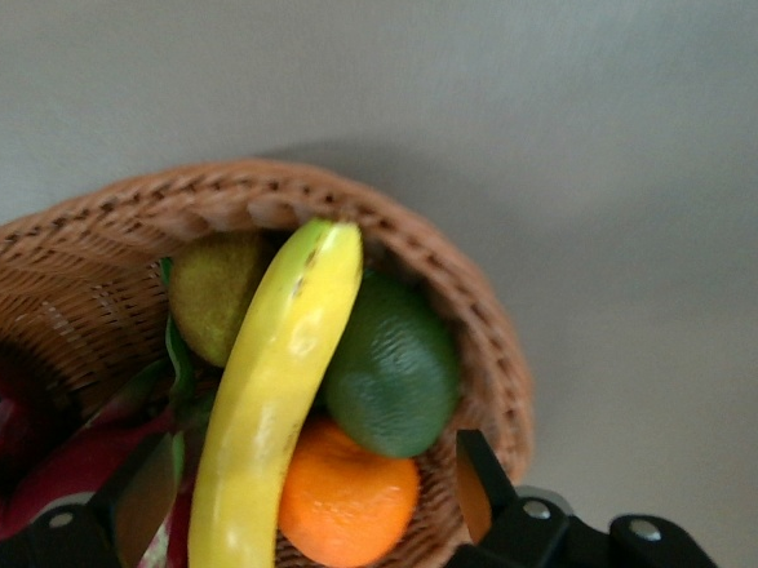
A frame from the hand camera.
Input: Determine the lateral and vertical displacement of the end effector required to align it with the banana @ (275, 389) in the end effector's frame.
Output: 1.7 cm left, 0.5 cm up
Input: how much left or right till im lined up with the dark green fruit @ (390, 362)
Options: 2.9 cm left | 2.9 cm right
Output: 2.9 cm right
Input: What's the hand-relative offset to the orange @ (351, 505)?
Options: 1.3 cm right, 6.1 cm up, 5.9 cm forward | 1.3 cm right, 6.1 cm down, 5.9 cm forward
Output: 1.3 cm right, 6.1 cm down, 5.9 cm forward
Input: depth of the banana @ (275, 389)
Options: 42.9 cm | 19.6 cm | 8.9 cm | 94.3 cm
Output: 19.6 cm
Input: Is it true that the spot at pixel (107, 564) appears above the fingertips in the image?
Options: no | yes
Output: no
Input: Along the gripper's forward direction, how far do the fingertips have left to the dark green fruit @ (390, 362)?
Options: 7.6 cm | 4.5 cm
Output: 4.5 cm
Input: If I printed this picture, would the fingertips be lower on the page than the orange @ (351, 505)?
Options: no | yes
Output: no
